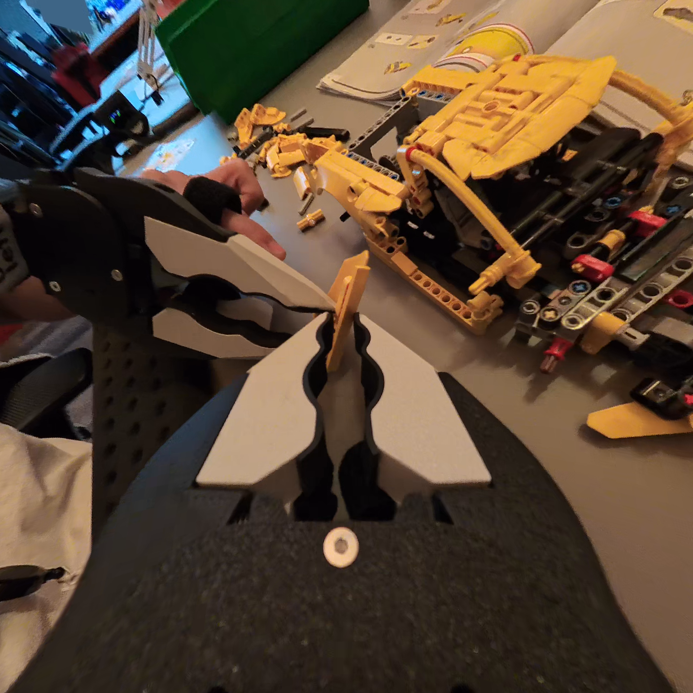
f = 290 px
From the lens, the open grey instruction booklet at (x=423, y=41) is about 0.306 metres away.
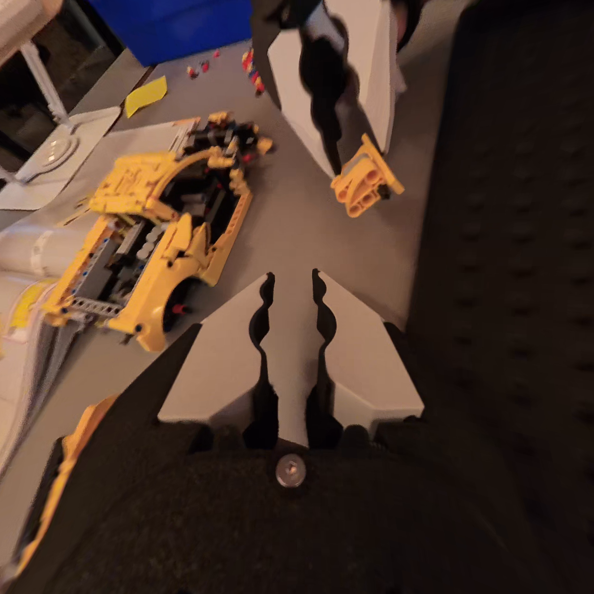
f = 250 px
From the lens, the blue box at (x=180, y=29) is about 0.405 metres away.
